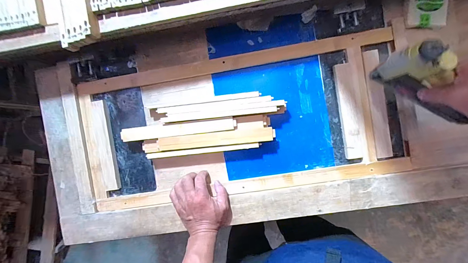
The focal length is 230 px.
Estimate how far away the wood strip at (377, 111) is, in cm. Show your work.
Endpoints: (369, 50), (385, 158)
Actual size: about 22.8 cm
Size in the image = sqrt((385 - 369)^2 + (158 - 50)^2) = 109 px
Distance from the camera = focal length * actual size / size in the image = 230 * 22.8 / 109 = 48.1 cm
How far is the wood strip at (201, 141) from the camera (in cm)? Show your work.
Endpoints: (144, 146), (273, 133)
Actual size: about 28.2 cm
Size in the image = sqrt((273 - 144)^2 + (146 - 133)^2) = 130 px
Distance from the camera = focal length * actual size / size in the image = 230 * 28.2 / 130 = 49.9 cm
